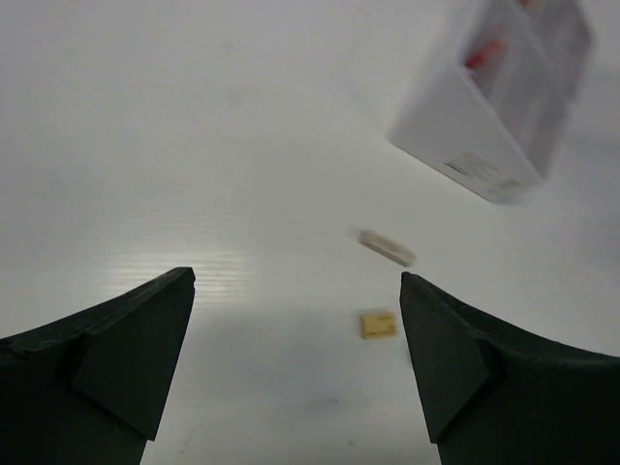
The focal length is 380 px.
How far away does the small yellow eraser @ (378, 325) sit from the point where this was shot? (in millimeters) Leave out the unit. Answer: 354
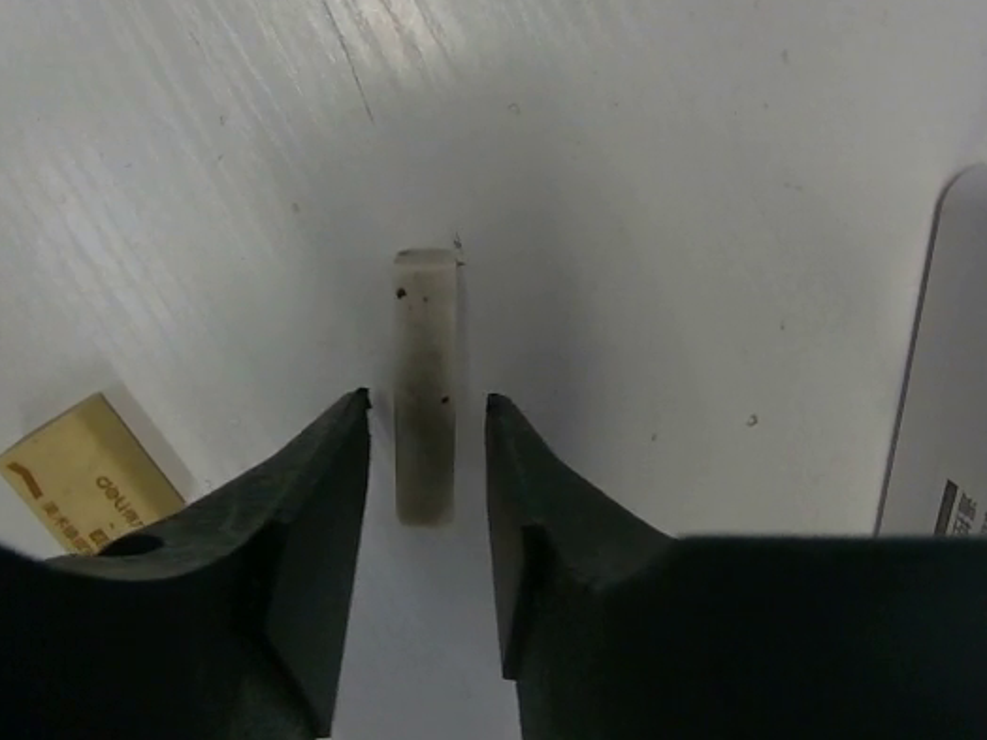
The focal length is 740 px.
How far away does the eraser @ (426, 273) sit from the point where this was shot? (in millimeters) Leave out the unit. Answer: 135
